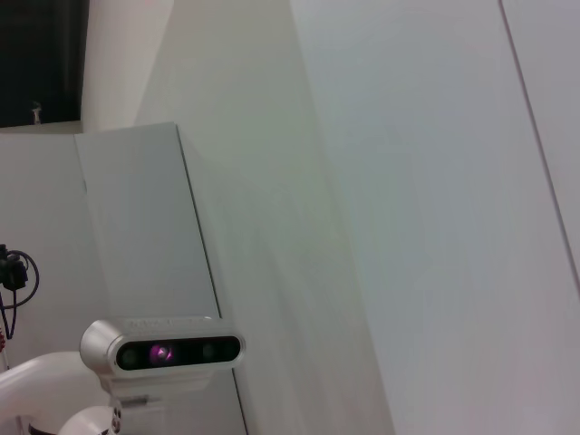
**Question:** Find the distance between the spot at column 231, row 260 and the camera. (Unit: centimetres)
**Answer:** 163.3

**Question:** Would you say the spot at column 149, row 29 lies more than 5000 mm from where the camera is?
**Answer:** no

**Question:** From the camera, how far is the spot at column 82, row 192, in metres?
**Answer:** 1.705

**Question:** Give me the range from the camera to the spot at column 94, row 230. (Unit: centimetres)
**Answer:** 170.4

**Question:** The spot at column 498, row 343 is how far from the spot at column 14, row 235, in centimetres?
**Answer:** 147.8

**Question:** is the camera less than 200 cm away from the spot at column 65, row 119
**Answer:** no

